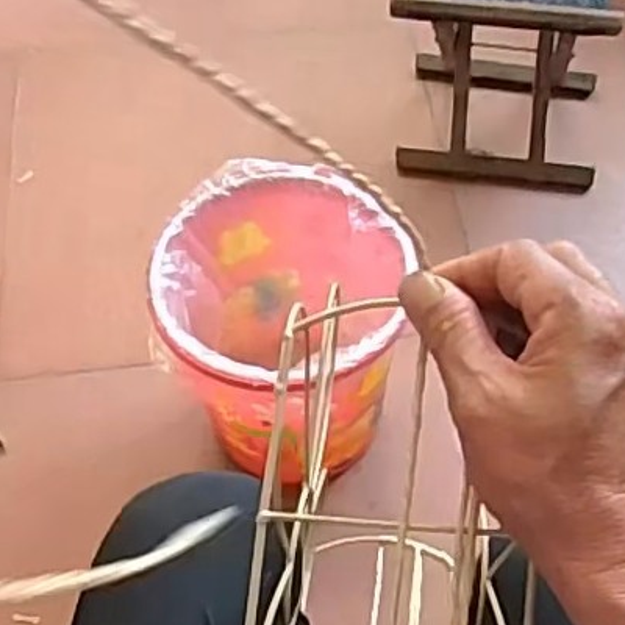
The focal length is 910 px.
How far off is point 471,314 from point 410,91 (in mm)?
1030

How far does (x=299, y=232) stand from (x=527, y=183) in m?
0.389

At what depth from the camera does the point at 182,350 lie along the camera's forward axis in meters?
0.804

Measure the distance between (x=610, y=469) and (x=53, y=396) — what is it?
2.807 ft

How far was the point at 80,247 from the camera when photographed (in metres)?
1.185

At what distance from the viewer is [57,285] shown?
1153 mm

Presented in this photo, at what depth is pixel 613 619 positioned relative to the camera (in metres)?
0.305

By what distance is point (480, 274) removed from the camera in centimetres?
36.9

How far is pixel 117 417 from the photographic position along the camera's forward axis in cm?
103.9

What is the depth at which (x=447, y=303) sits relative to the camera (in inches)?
14.24

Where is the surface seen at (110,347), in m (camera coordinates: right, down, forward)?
(-0.234, 0.043, 1.090)

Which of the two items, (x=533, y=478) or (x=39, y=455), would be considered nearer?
(x=533, y=478)

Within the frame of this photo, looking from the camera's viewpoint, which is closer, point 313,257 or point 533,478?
point 533,478

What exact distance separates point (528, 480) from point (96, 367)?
2.718 ft

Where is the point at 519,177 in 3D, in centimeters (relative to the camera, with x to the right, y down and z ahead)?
(27.8, -17.9, 121.6)

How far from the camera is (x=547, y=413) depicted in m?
0.320

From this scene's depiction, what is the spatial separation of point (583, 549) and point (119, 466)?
0.764 m

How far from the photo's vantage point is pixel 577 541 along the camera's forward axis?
12.28 inches

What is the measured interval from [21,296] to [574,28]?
0.731 m

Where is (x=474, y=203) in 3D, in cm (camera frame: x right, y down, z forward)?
(21.6, -14.2, 120.8)
